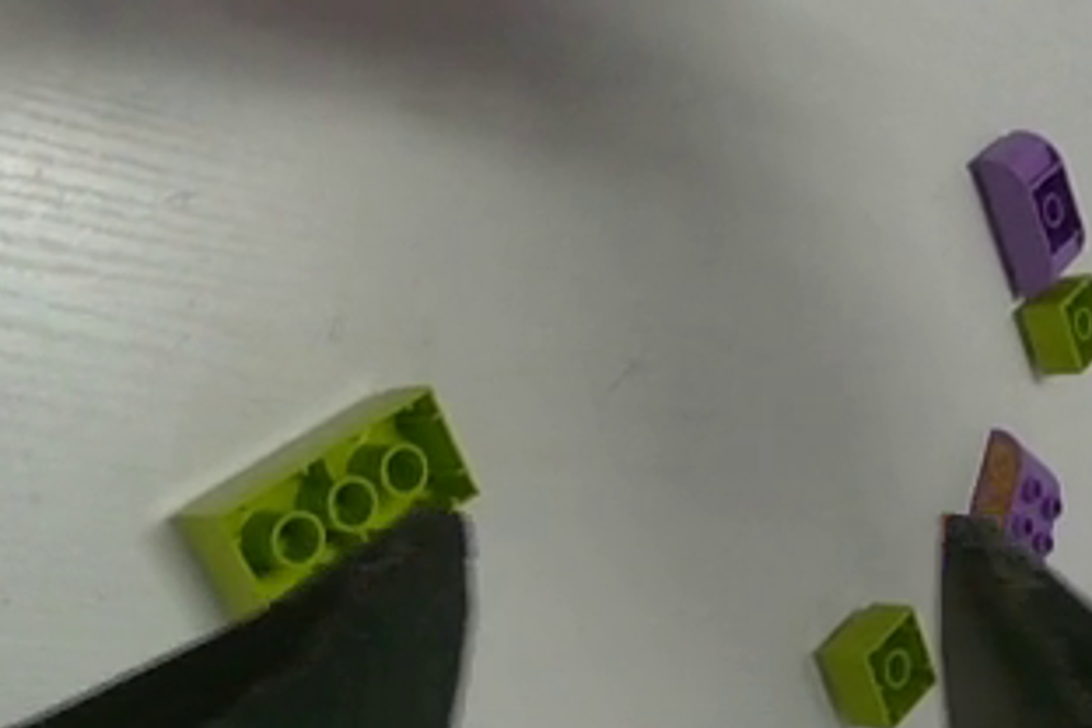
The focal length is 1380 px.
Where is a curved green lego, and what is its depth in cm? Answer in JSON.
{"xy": [278, 523], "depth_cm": 31.1}
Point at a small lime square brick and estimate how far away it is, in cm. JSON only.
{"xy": [1065, 323], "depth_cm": 56.5}
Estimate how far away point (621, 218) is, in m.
0.419
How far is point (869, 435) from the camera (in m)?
0.502
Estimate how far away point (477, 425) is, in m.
0.378
